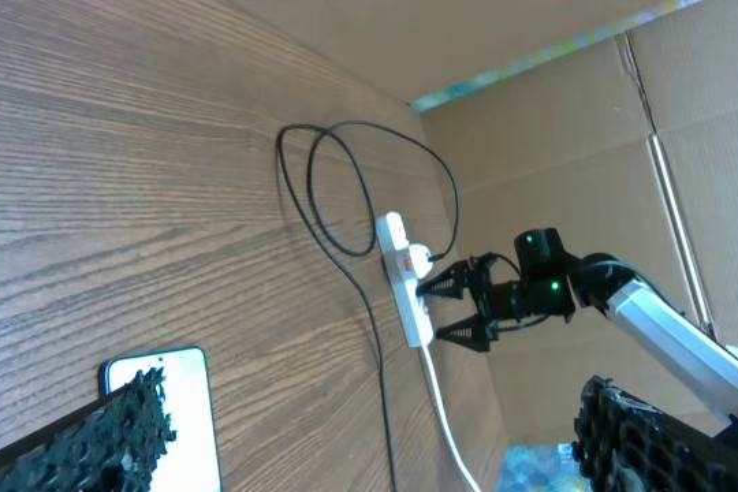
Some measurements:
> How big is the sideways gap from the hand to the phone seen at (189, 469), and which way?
Left 12.6 centimeters
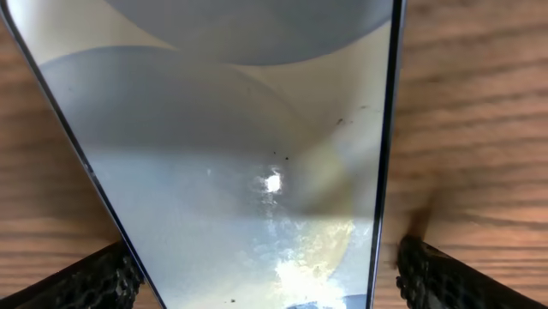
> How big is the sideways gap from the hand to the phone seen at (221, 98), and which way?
Left 1.1 centimeters
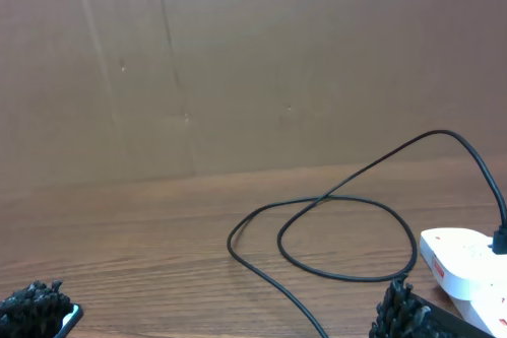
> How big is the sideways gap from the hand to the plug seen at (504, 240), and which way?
Right 22.4 centimeters
